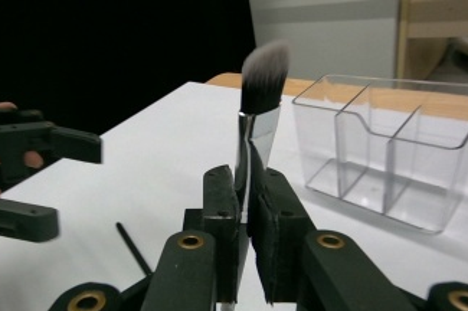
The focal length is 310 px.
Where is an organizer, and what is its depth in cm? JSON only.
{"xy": [412, 127], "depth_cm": 26.2}
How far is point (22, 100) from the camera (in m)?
1.144
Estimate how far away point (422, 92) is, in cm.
24.8
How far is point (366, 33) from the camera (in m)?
1.364
